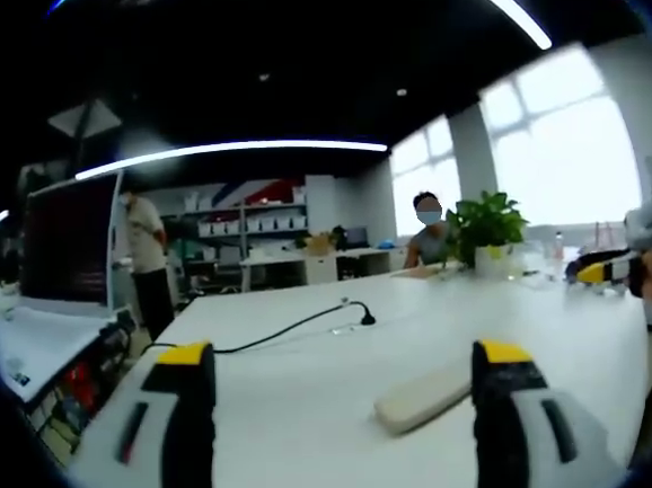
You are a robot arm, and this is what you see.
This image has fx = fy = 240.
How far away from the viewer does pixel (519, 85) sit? Roughly 5.3 feet from the viewpoint.
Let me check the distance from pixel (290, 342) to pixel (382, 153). Roughly 16.7 feet.
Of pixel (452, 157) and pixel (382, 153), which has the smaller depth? Going with pixel (452, 157).
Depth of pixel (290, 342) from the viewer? Looks like 1.6 feet.
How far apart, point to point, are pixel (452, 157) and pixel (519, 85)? roughly 5.3 feet
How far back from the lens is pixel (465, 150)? About 8.9 feet from the camera.
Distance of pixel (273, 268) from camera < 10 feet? no
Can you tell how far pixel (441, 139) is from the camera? Estimated at 10.6 feet.
